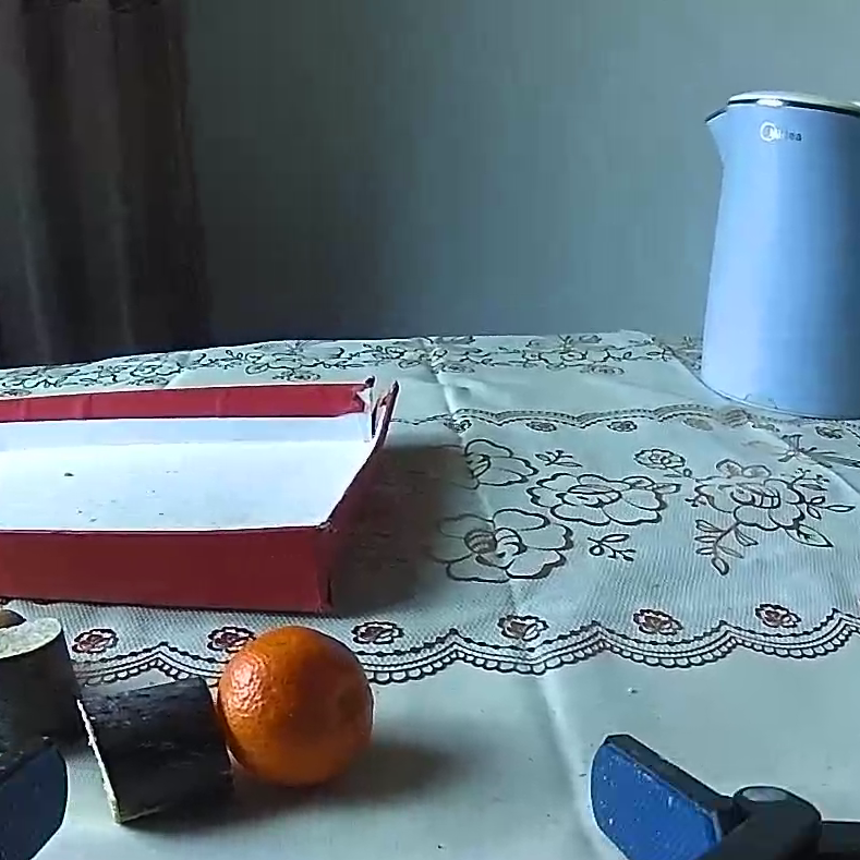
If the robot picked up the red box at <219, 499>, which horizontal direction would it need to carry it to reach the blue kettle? right
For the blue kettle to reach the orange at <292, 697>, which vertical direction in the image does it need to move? down
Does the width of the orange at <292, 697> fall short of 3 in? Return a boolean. true
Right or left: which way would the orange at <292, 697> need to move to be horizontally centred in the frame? right
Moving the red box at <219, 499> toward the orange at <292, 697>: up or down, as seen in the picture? down
